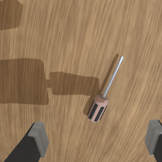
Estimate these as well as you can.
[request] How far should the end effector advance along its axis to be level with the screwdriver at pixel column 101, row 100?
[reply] 8.1 cm.
